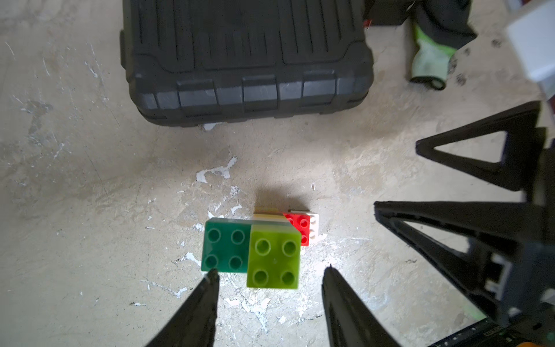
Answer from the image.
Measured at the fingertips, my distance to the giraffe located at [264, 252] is 1.9 cm.
